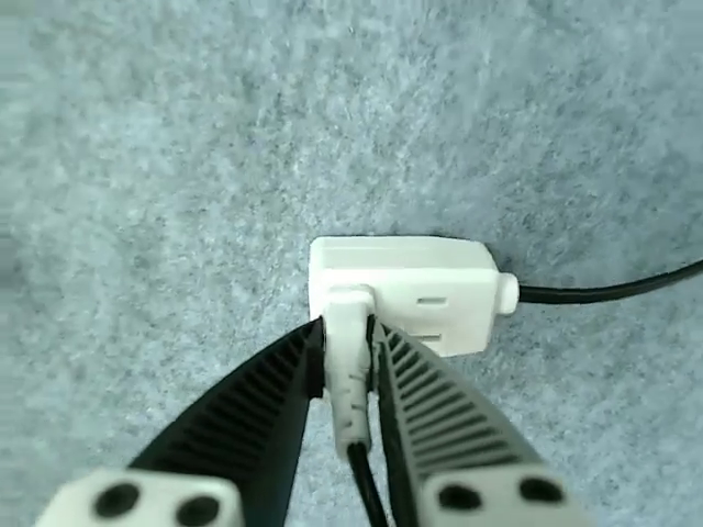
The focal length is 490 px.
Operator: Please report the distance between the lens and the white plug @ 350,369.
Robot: Somewhere near 0.113 m.
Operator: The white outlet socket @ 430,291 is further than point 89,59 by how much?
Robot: Approximately 0.039 m.
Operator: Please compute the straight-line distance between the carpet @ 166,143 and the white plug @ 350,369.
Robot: It comes to 0.062 m.
